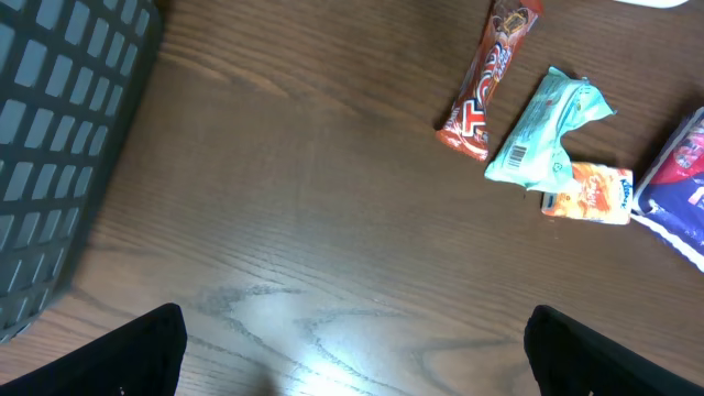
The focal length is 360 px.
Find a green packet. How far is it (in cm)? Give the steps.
Position in the image: (531, 164)
Endpoints: (527, 188), (591, 86)
Apparent size = sqrt((591 - 527)^2 + (188 - 86)^2) = 120 px
Real size: about 10.5 cm
Distance = focal length * real size / apparent size = 360 * 10.5 / 120 = 31.5 cm
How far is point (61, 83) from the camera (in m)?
0.232
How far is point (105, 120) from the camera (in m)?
0.295
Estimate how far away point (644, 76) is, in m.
0.367
